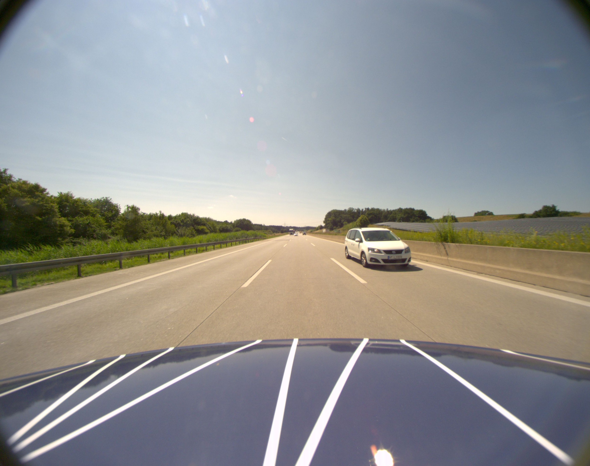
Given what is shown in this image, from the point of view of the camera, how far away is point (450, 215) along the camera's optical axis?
935 cm

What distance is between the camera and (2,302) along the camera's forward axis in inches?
220

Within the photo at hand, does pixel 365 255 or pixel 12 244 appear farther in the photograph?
pixel 12 244

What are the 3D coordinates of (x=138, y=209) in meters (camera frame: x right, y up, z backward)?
(-28.14, 4.53, -37.03)

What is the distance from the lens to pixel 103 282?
789 centimetres

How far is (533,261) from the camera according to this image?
18.0ft

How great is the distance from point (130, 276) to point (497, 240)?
605 inches

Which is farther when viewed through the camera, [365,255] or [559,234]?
[365,255]

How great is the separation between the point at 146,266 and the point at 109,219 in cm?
3896

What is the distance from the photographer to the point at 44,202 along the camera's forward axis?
979 inches

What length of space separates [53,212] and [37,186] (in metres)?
3.80

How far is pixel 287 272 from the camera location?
8.59 meters

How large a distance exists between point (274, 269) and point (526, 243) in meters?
8.97

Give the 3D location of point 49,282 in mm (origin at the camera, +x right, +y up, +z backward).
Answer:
(-9743, -1851, -8187)

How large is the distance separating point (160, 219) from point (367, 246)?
4701 cm

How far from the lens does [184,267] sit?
11.0m

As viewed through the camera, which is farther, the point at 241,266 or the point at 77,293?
the point at 241,266

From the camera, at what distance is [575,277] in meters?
4.64

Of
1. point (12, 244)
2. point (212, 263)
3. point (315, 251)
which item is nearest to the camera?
point (212, 263)

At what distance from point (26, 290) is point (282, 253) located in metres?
12.5

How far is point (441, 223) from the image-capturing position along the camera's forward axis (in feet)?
32.7

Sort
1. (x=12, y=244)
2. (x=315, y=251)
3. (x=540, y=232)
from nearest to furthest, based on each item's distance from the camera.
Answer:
(x=540, y=232) → (x=315, y=251) → (x=12, y=244)

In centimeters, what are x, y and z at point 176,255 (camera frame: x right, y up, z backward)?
(-1014, -169, -1760)
